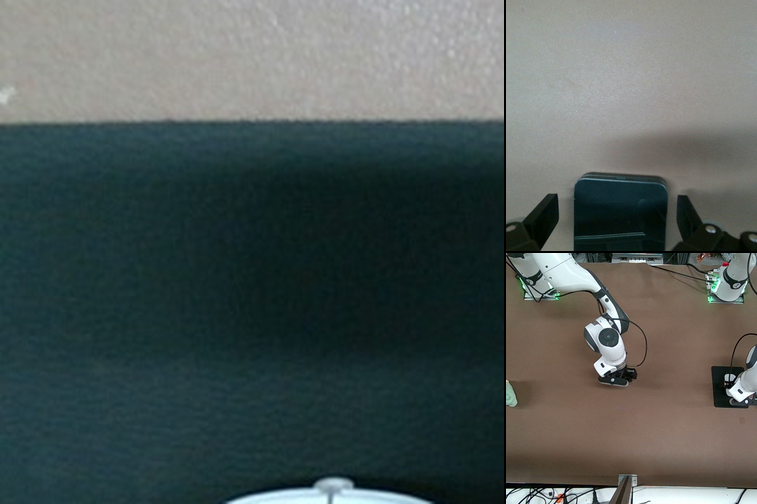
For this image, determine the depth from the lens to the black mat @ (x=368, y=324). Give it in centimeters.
13.8 cm.

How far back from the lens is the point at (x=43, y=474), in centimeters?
15.3 cm.

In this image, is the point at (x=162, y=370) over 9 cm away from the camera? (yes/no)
Yes.

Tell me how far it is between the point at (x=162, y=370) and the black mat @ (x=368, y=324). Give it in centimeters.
3.3 cm.

